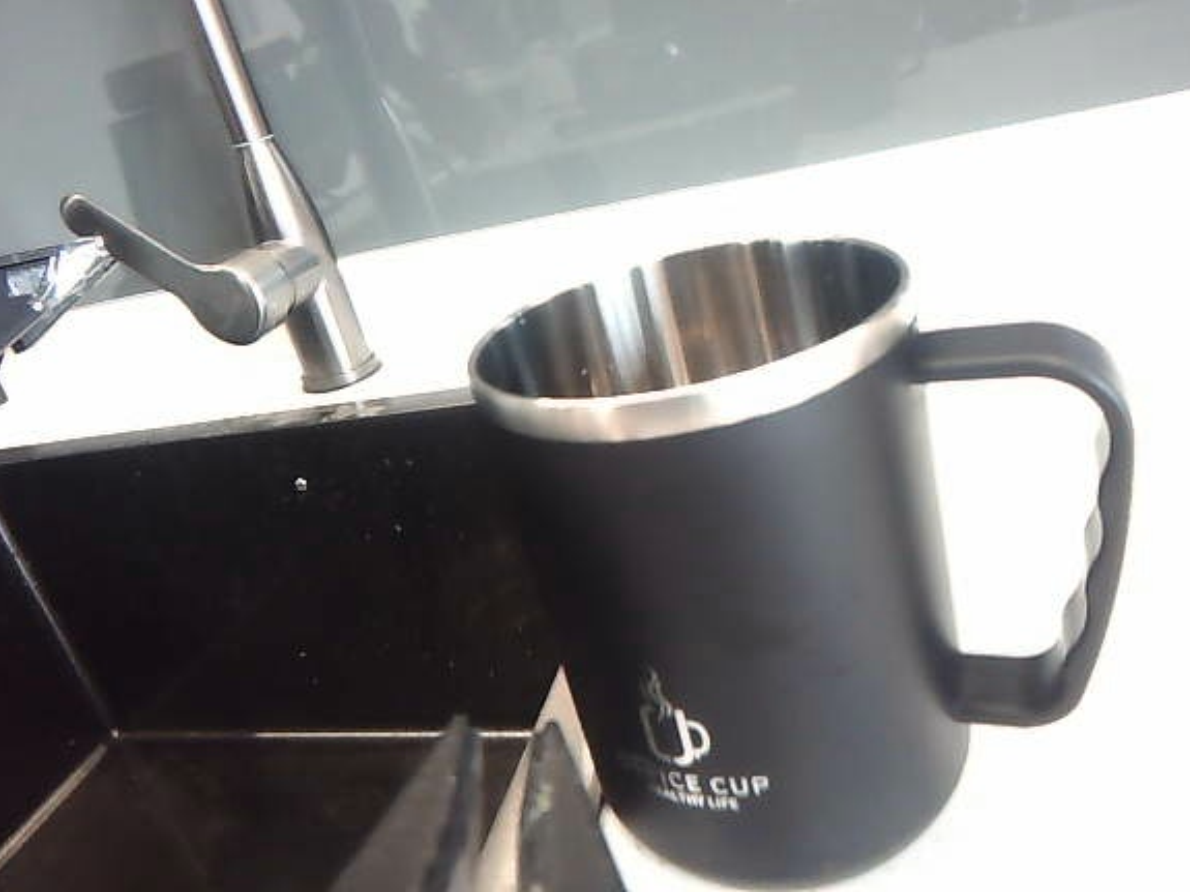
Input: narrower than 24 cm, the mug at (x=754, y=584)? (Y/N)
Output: Y
